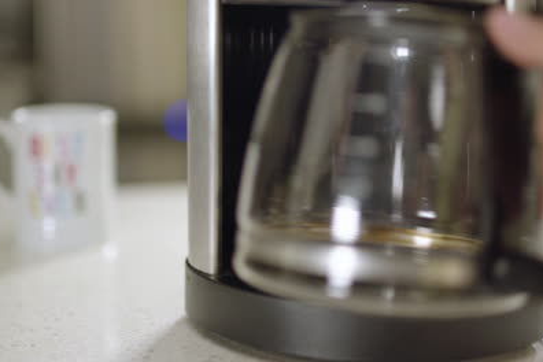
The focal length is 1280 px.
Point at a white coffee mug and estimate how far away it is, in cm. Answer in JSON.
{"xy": [55, 173], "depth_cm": 85.5}
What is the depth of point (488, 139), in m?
0.562
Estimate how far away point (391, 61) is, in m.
0.640
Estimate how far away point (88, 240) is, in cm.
87.1
